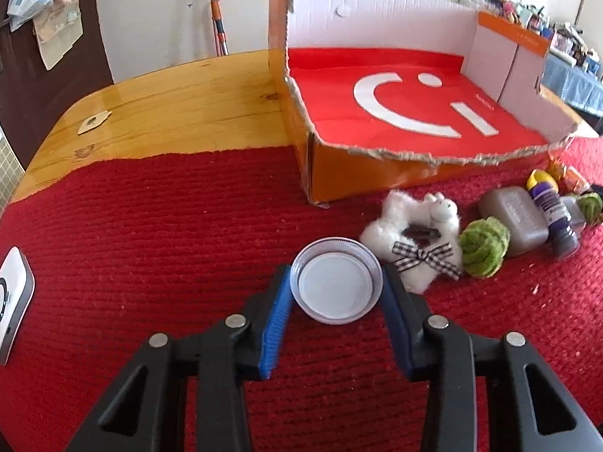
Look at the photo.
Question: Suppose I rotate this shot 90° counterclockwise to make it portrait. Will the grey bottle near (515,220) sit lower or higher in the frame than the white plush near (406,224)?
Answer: higher

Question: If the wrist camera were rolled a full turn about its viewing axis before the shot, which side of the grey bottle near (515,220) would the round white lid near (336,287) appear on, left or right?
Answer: left

